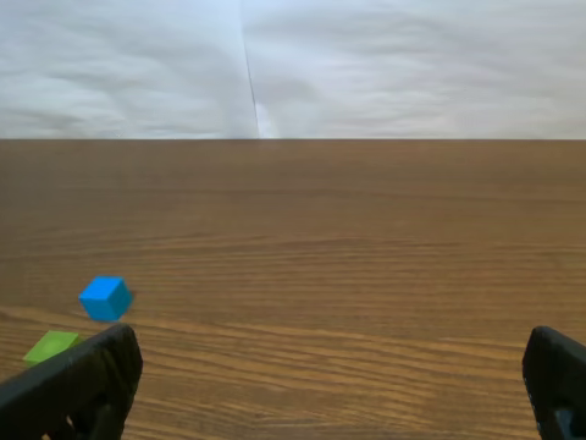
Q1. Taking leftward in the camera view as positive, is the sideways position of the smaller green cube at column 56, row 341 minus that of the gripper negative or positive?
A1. positive

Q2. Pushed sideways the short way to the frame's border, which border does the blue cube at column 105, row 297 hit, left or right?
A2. left

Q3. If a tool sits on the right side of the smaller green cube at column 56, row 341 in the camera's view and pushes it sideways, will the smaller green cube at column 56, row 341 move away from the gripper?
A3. yes

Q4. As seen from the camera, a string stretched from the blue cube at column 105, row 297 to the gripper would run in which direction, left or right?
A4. right

